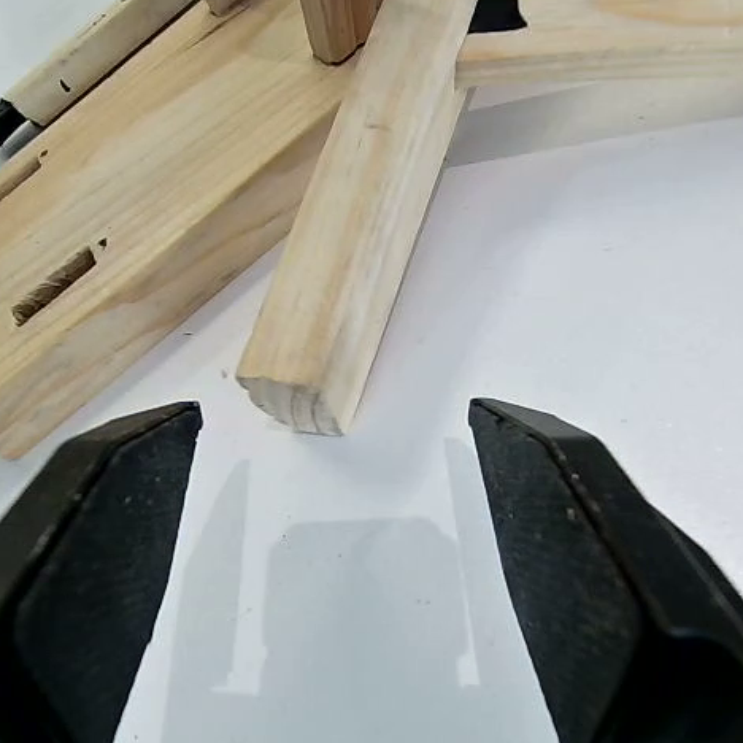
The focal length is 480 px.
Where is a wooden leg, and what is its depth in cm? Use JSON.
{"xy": [311, 350], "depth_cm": 12.0}
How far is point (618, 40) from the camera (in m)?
0.141
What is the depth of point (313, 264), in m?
0.128
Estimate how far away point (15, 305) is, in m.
0.180
